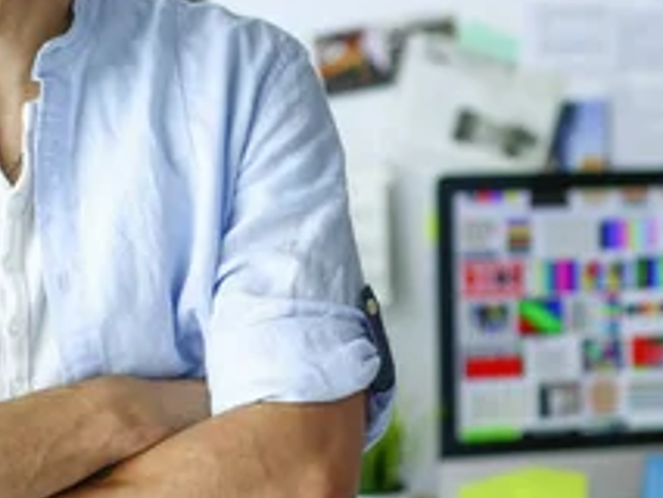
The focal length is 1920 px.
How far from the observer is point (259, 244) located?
1380 millimetres

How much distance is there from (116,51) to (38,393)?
275 millimetres

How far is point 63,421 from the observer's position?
1.32 m

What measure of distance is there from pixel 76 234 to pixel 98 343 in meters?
0.08

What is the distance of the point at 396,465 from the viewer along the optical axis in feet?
7.92

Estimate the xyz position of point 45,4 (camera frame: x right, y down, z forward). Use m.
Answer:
(-0.21, -0.18, 1.44)

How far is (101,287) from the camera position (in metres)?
1.39

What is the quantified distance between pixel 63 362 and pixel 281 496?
0.19m

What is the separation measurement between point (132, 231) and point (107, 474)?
175 millimetres

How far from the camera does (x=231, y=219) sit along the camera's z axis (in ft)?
4.63

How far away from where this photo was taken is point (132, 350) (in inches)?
55.1

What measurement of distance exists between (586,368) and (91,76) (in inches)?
46.0

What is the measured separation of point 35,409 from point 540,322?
121 centimetres

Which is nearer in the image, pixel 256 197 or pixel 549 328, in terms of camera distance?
pixel 256 197

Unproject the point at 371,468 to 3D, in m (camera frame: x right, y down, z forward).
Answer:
(0.05, 0.27, 2.35)

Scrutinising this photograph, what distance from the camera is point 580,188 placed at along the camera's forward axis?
2.44 m

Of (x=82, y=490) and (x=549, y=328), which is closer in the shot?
(x=82, y=490)

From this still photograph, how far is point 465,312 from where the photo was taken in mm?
2425

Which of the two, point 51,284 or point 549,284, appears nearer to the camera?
point 51,284

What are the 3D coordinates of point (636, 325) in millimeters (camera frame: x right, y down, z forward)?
(395, 98, 2467)

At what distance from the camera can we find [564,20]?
2727mm
